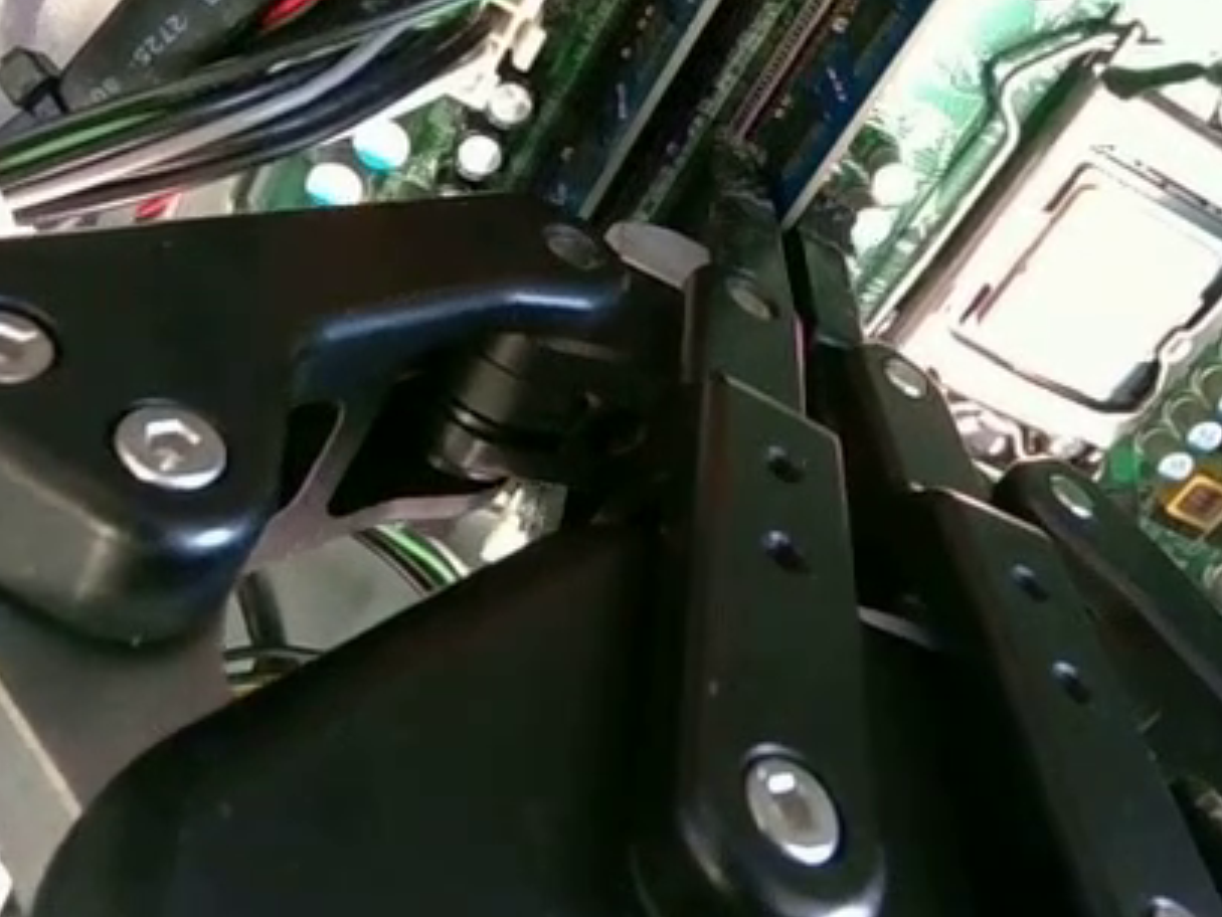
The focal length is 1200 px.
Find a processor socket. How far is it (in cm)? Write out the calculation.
Location: (1132, 224)
Endpoints: (979, 401), (1213, 133)
Size in pixels = √((1213 - 979)² + (401 - 133)²) = 356 px
Real size ≈ 5.4 cm
Distance = focal length × real size / size in pixels = 1200 × 5.4 / 356 = 18.2 cm
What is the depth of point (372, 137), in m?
0.163
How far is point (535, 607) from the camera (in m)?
0.079
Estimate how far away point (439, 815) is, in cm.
6.2
